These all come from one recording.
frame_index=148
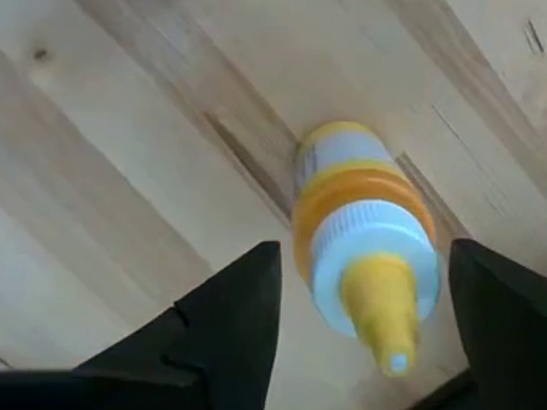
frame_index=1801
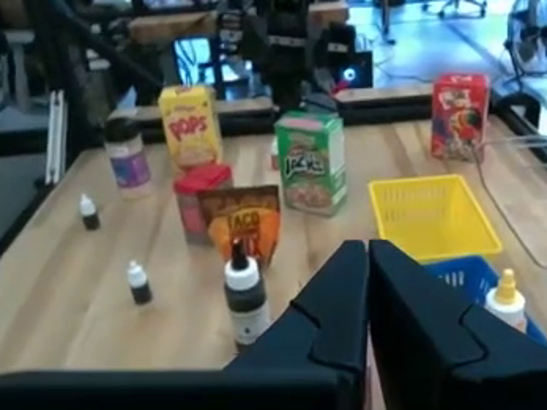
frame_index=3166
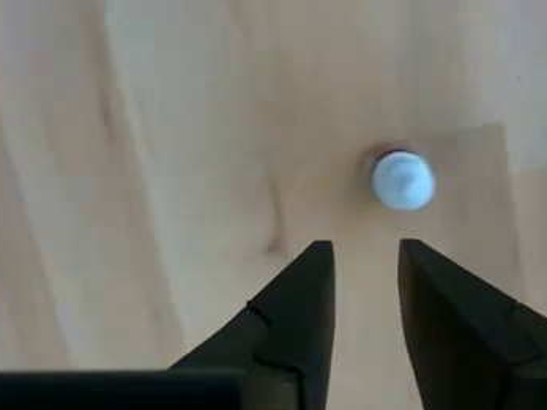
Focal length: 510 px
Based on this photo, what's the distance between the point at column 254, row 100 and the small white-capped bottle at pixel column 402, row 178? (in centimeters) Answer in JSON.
{"result_cm": 6.2}

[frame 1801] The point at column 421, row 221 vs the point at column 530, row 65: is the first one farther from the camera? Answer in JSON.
{"result": false}

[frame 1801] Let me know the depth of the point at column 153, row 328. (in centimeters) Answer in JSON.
{"result_cm": 52.2}

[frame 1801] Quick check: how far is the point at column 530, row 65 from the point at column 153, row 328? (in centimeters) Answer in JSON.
{"result_cm": 314.7}

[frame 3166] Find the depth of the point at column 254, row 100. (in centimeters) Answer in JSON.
{"result_cm": 18.4}

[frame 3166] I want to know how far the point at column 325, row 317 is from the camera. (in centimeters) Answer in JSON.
{"result_cm": 8.4}

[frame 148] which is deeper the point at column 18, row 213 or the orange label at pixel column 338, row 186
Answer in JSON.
{"result": "point at column 18, row 213"}

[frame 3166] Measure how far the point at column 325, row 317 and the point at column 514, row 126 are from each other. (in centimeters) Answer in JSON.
{"result_cm": 13.5}

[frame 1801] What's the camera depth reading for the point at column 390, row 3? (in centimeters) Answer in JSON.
{"result_cm": 389.5}

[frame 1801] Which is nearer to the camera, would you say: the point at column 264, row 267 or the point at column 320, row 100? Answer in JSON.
{"result": "point at column 264, row 267"}

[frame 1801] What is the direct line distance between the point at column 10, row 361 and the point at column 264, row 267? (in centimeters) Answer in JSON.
{"result_cm": 25.2}

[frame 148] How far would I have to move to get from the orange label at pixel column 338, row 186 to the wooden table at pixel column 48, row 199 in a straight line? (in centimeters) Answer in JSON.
{"result_cm": 12.9}

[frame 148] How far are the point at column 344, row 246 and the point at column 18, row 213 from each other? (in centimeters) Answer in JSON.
{"result_cm": 15.2}

